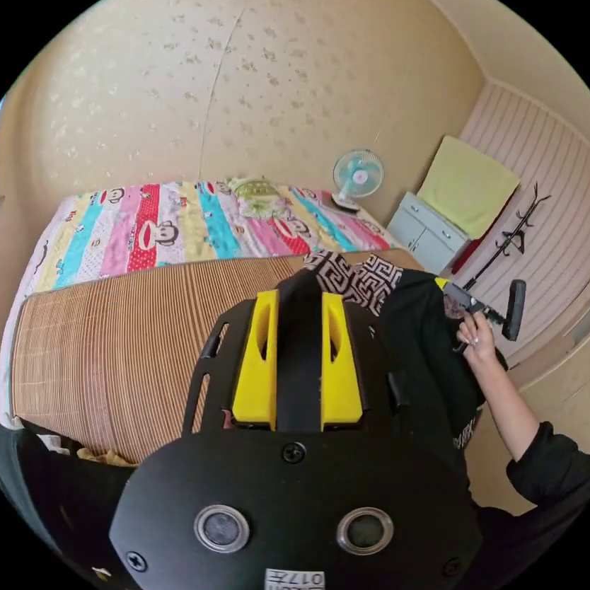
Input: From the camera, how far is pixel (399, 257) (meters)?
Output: 1.172 meters
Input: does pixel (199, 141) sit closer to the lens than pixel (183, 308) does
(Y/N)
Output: N
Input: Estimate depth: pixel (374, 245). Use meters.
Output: 1.165 meters
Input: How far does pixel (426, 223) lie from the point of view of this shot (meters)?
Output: 1.822 meters
